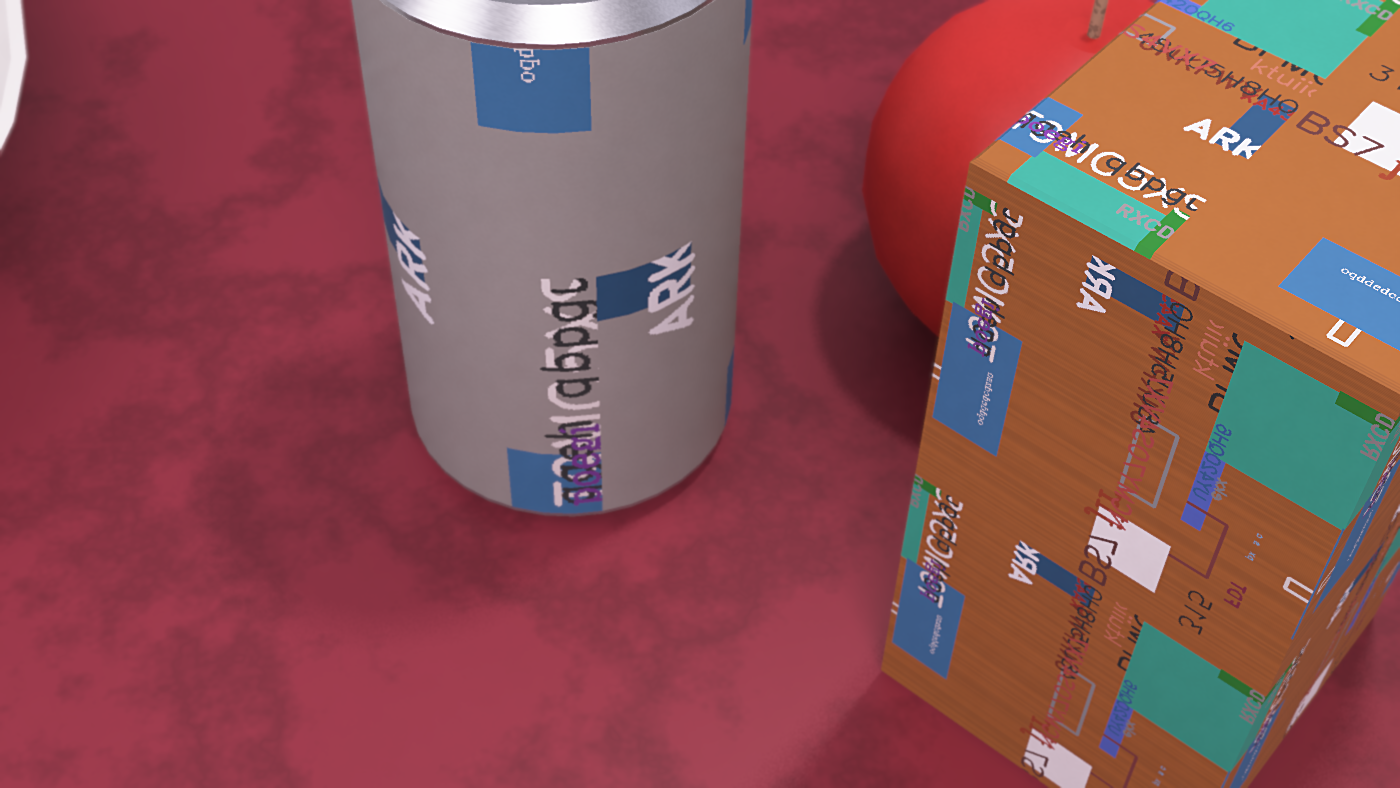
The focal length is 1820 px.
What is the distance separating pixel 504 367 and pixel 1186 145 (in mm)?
131

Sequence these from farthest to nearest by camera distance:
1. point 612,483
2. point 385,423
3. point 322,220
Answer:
point 322,220, point 385,423, point 612,483

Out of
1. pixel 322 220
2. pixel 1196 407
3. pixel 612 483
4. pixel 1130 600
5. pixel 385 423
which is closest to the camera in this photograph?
pixel 1196 407

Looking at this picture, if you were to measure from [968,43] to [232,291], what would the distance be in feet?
0.550

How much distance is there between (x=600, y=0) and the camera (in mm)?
271

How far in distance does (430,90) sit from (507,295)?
42 millimetres

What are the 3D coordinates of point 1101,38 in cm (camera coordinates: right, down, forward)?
(7.6, -6.7, 34.5)

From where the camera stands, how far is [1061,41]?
344 mm

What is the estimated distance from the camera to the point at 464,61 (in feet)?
0.901

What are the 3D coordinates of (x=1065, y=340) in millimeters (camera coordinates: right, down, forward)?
(51, -7, 252)

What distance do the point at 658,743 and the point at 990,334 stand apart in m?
0.108

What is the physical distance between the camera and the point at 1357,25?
265 millimetres

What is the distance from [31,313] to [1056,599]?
0.232m

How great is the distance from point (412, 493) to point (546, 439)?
40 millimetres

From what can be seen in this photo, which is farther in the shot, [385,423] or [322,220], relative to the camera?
[322,220]

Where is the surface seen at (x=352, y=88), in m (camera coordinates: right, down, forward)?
(-0.085, -0.075, 0.446)

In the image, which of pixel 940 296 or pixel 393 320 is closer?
pixel 940 296

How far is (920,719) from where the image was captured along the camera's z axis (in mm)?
331

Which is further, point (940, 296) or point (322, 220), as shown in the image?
point (322, 220)

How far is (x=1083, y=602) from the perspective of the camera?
284 mm

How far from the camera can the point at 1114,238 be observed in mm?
235

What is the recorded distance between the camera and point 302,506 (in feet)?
1.182

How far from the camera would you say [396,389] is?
38.1 cm
